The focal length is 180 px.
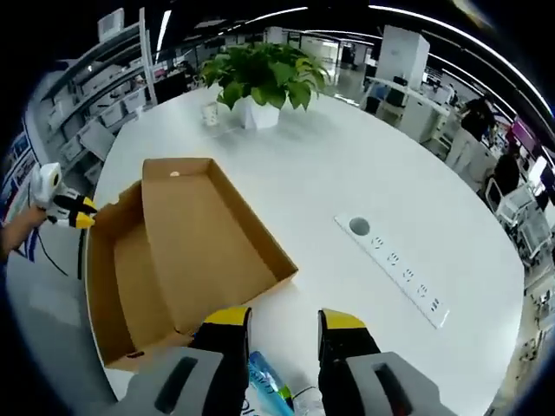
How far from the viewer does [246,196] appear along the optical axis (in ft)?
1.174

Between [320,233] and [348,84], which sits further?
[348,84]

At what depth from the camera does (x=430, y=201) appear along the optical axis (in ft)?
1.209

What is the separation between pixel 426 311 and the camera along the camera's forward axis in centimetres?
21.6

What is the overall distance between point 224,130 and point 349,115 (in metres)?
0.513

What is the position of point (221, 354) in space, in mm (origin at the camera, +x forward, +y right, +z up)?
(54, -24, -51)

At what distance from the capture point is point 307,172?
0.403 meters

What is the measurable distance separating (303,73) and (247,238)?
1.411 feet

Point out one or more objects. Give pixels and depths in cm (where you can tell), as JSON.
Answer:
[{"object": "box", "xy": [130, 285]}, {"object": "white power strip", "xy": [395, 269], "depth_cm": 26.7}, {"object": "potted green plant", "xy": [261, 83], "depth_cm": 36.8}, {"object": "small white cup", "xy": [211, 112], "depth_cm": 52.9}]

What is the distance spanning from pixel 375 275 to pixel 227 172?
370 millimetres

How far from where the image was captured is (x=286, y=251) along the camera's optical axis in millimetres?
288

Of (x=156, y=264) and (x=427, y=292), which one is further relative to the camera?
(x=427, y=292)

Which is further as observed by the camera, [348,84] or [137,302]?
[348,84]

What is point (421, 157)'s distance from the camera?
0.501 metres

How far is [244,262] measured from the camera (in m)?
0.253

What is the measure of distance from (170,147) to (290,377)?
2.233 feet

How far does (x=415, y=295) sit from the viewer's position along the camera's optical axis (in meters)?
0.237

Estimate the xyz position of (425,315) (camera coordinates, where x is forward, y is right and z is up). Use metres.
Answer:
(0.212, 0.237, -0.157)
